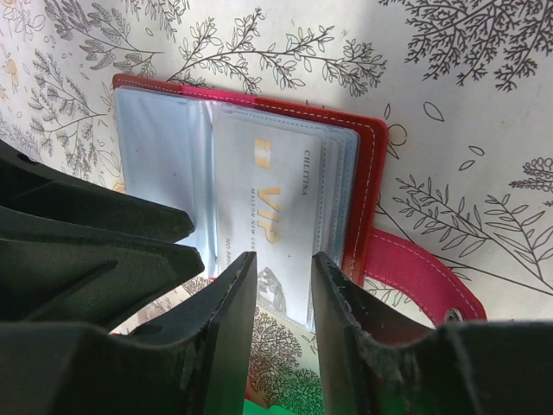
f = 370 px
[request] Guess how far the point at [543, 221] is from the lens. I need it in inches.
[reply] I'd estimate 4.3 in.
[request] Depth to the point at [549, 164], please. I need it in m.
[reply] The point at [549, 164] sits about 0.103 m away.
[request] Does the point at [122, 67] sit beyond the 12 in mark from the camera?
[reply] No.
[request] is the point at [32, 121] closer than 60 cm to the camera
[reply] Yes.
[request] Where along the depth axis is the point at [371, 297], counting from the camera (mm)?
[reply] About 93 mm from the camera.
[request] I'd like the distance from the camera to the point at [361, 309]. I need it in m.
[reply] It's about 0.085 m away.
